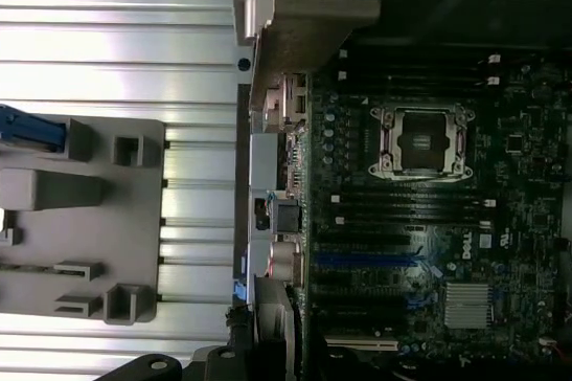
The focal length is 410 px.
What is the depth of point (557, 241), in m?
0.40
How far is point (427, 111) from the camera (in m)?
0.40
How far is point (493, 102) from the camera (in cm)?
39.7
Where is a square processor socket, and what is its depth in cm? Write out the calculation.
Location: (422, 136)
Edges: (379, 141), (465, 143)
Apparent size = sqrt((465 - 379)**2 + (143 - 141)**2) = 86 px
Physical size ~ 8.3 cm
Distance from the camera = focal length * physical size / apparent size = 410 * 8.3 / 86 = 39.6 cm
